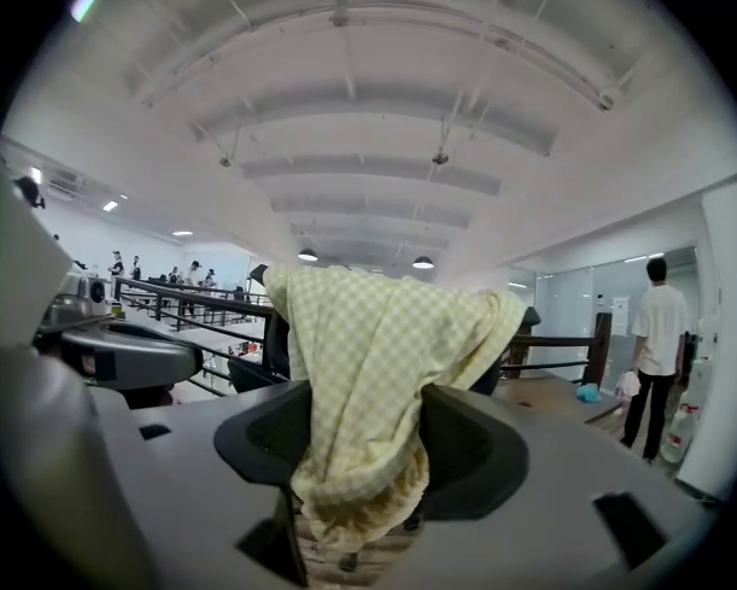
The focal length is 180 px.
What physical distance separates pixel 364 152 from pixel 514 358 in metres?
4.354

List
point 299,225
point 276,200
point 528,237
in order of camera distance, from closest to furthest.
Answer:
point 528,237
point 276,200
point 299,225

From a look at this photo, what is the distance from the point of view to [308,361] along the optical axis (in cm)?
8.0

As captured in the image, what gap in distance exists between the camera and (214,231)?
11.445 feet

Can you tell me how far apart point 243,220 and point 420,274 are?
594.0 cm

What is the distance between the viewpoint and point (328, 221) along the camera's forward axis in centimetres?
498.1

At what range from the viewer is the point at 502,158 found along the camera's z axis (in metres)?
2.040

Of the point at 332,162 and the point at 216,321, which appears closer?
the point at 332,162

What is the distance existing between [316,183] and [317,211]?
3.457 feet

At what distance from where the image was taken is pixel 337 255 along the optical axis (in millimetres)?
6545

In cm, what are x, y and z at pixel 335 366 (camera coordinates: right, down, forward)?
(-1.4, 3.1, 7.6)

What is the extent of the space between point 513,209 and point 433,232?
2.386 meters

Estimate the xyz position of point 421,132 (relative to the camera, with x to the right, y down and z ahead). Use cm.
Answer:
(75.3, -234.8, 203.8)

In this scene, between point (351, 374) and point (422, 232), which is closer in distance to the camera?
point (351, 374)

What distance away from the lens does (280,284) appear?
0.333 ft

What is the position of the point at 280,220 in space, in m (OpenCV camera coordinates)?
(-2.778, -2.357, 5.189)

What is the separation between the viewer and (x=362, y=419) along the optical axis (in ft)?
0.229

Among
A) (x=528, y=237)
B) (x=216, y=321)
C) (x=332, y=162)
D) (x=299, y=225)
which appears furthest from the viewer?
(x=299, y=225)

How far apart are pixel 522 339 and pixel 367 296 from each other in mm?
1473

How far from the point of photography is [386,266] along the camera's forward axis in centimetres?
662.4

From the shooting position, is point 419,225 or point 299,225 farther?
point 299,225

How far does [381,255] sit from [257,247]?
3979 millimetres

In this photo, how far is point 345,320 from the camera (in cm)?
8.1
